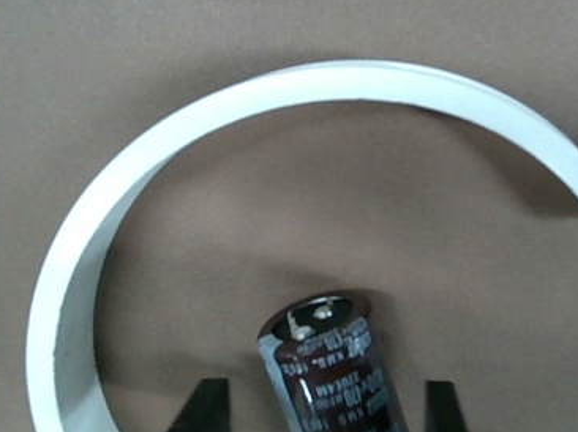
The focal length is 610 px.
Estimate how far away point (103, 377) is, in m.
0.174
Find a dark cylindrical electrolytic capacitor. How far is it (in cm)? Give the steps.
Location: (318, 346)
Opposite edges: (287, 416), (390, 381)
Size in the image = sqrt((390 - 287)^2 + (416 - 381)^2) = 109 px
Actual size ≈ 2.7 cm
Distance from the camera = focal length * actual size / size in the image = 610 * 2.7 / 109 = 15.1 cm
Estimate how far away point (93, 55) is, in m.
0.149
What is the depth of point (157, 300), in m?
0.167
